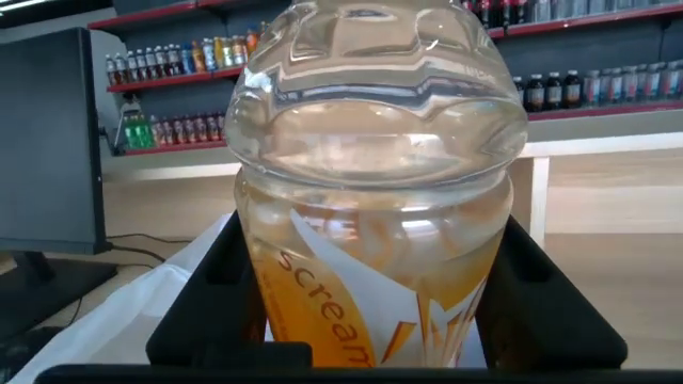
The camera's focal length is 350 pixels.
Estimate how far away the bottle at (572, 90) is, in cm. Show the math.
Actual size: about 18.2 cm
Edge pixels: (572, 69), (572, 108)
Size in the image = 108 - 69 = 39 px
Depth = focal length * actual size / size in the image = 350 * 18.2 / 39 = 163.3 cm
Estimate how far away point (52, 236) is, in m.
0.43
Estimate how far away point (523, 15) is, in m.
1.61
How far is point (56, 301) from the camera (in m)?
0.49
